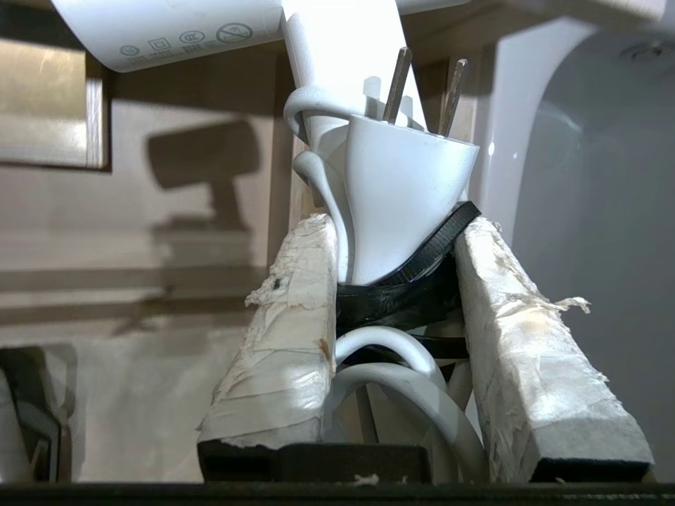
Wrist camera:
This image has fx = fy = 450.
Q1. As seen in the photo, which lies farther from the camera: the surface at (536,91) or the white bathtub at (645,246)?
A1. white bathtub at (645,246)

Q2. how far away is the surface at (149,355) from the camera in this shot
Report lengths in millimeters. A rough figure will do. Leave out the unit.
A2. 981

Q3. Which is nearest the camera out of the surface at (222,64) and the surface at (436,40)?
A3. surface at (436,40)

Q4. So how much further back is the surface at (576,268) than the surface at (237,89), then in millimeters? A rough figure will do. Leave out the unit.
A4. 253

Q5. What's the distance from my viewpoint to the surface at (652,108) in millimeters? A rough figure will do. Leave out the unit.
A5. 774

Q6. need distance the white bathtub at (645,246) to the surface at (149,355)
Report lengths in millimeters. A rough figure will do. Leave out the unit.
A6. 1033

